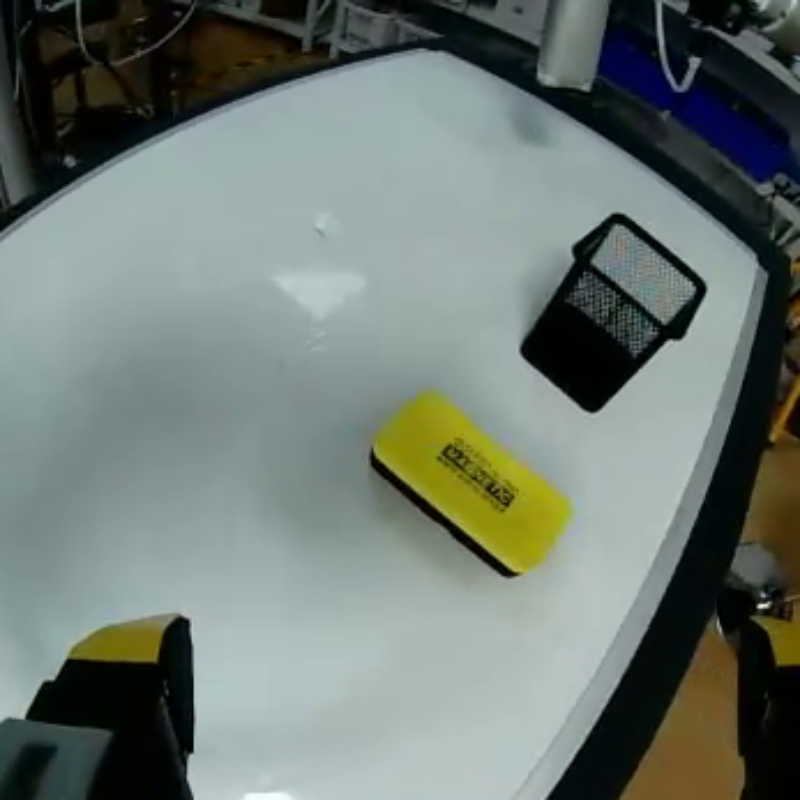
Before I do anything, I need to know how wide the yellow eraser located at x=508, y=515 is. I need it in cm. No need to be exact.
Roughly 5cm.
How far from the camera would you say the yellow eraser located at x=508, y=515 is (cm)? No need to be exact.
Somewhere near 25cm.
Could you tell me how long the yellow eraser located at x=508, y=515 is in the real world (cm)? No need to be exact.
I make the yellow eraser located at x=508, y=515 about 11cm.
